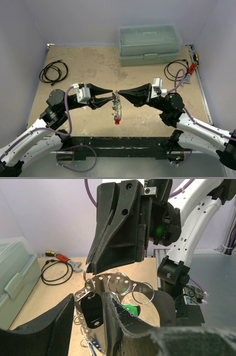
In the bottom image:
Distance from the fingertips to the black-headed key at [91, 309]: 0.6 in.
